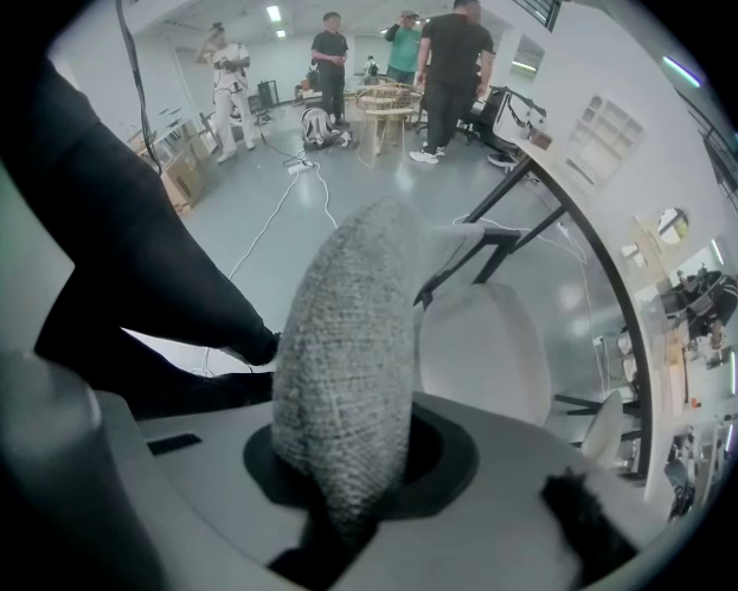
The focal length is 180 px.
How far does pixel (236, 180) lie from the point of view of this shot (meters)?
1.40 m
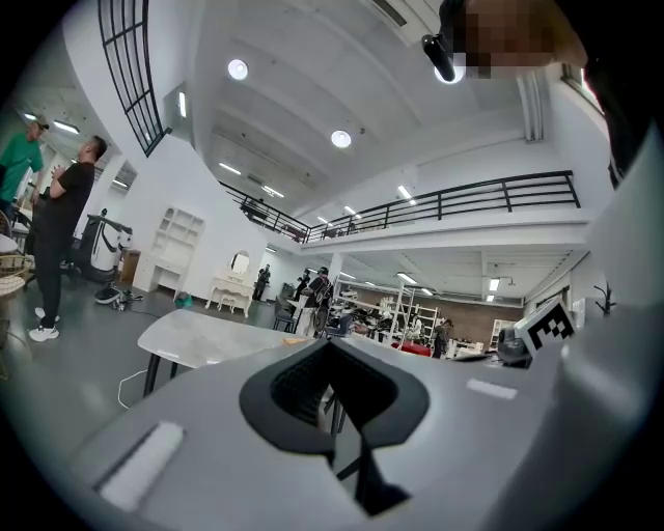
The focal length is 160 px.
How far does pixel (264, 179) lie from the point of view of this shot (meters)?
7.67 m
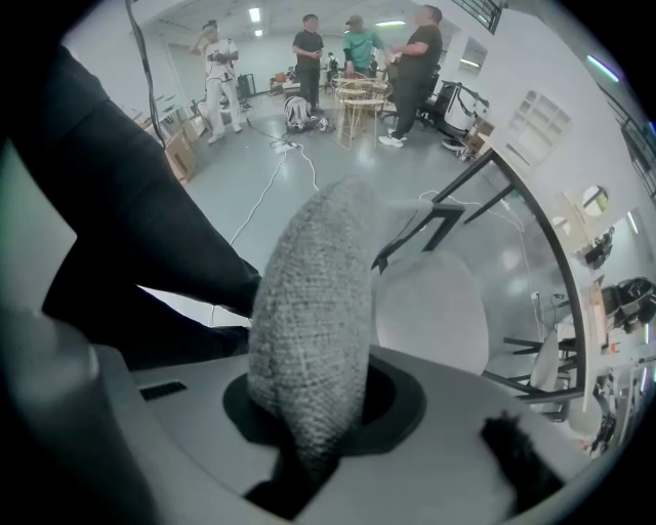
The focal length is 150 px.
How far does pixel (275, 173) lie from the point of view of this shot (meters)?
1.27 m
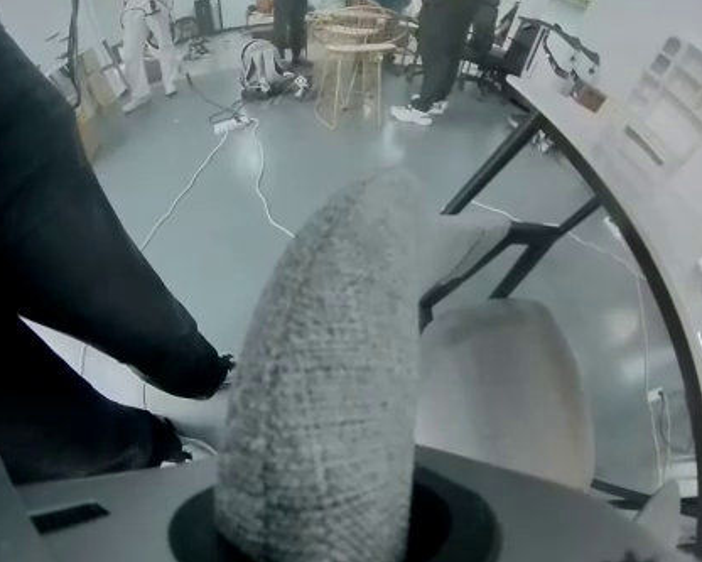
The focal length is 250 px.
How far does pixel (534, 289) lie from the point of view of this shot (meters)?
1.09 m
